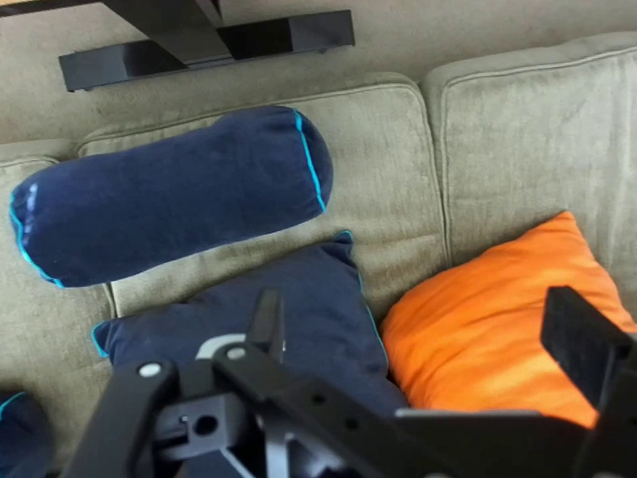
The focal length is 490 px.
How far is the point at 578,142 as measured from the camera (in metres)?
0.809

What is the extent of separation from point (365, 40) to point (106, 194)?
2.518 ft

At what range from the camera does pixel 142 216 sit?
0.621 meters

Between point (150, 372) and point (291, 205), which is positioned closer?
point (150, 372)

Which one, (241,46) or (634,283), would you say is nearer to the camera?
(634,283)

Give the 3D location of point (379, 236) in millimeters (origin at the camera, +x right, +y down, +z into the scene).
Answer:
(102, -5, 807)

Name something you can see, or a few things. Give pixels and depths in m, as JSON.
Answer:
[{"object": "orange pillow", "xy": [493, 319], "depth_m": 0.692}, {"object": "square navy pillow", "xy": [306, 305], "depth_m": 0.704}]

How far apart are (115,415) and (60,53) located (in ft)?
3.994

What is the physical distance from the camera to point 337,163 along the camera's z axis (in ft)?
2.554

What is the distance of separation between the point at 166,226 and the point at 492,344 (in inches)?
18.46

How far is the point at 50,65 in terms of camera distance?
43.13 inches

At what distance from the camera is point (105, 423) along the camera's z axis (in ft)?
0.299

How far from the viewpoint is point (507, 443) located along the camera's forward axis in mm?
88

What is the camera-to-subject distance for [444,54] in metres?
1.176

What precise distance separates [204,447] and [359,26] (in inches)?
45.75

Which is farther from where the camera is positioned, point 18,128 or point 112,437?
point 18,128

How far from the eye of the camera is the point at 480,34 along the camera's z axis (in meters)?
1.179

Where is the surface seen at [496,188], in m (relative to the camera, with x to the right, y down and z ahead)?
(0.298, -0.085, 0.813)
